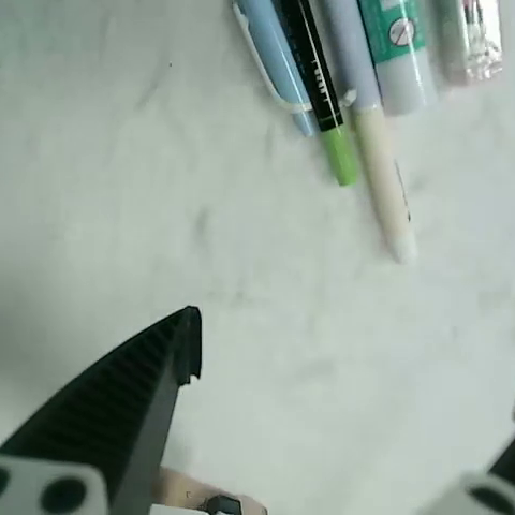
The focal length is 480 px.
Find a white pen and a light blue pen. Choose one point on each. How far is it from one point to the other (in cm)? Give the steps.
White pen: pixel (343, 16), depth ~ 20.2 cm
Light blue pen: pixel (258, 18), depth ~ 20.1 cm
Gap across the image ~ 3.6 cm
Depth gap = 20.2 - 20.1 = 0.1 cm
Straight-line distance = sqrt(gap across the image**2 + depth gap**2) = sqrt(3.6**2 + 0.1**2) = 3.6 cm
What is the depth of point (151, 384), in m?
0.104
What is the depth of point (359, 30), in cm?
20.3
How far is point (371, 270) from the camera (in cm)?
23.7
